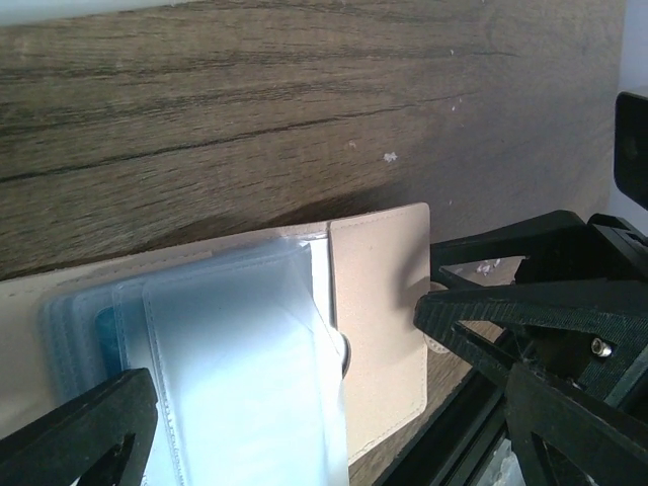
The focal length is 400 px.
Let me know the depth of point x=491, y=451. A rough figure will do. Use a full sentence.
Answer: Point x=491, y=451 has a depth from the camera of 12 inches.
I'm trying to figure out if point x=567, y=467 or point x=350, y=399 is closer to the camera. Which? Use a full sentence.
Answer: Between point x=567, y=467 and point x=350, y=399, the one more in the foreground is point x=567, y=467.
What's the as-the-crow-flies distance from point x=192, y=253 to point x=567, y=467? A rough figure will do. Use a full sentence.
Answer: The real-world distance between point x=192, y=253 and point x=567, y=467 is approximately 4 inches.
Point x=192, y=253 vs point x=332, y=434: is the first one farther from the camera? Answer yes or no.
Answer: no
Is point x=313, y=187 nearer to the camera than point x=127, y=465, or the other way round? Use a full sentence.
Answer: Looking at point x=127, y=465 and point x=313, y=187, what sits nearer the lens is point x=127, y=465.
